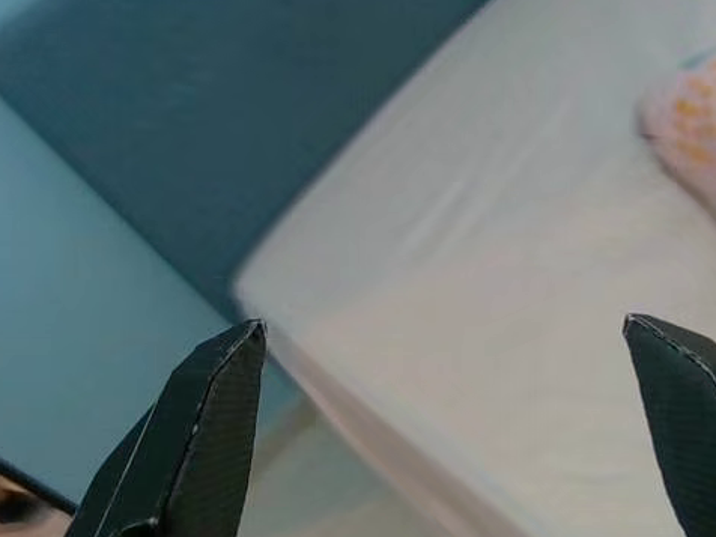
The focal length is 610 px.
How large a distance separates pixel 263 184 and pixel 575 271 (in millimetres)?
583

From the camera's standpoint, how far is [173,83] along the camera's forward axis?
34.73 inches

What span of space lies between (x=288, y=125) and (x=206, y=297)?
0.317 m

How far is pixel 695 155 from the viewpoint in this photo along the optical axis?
1.744ft

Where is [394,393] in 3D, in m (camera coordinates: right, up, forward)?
(0.038, -0.126, 0.622)

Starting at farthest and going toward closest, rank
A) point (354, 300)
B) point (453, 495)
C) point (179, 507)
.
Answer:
point (354, 300)
point (453, 495)
point (179, 507)

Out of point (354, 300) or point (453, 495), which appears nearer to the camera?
point (453, 495)

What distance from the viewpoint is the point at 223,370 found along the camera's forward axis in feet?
0.299

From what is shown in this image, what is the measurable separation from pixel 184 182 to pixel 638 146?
25.70 inches

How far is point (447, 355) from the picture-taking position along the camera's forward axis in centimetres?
61.5

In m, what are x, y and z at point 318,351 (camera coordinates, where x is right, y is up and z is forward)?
(-0.048, -0.100, 0.749)

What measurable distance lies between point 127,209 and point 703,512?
0.938 meters

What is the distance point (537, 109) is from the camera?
832mm

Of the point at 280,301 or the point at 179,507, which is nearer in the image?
the point at 179,507

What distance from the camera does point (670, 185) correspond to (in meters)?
0.600

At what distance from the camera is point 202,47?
885 mm

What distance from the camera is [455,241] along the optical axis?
74.6cm

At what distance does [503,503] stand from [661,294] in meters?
0.225

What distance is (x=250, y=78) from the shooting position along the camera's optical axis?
3.034 feet

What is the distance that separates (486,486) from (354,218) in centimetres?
48.7

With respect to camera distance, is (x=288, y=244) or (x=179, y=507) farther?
(x=288, y=244)

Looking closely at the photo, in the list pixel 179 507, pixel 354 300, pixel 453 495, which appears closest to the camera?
pixel 179 507

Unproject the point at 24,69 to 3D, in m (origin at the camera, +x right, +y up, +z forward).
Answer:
(-0.438, 0.262, 0.814)
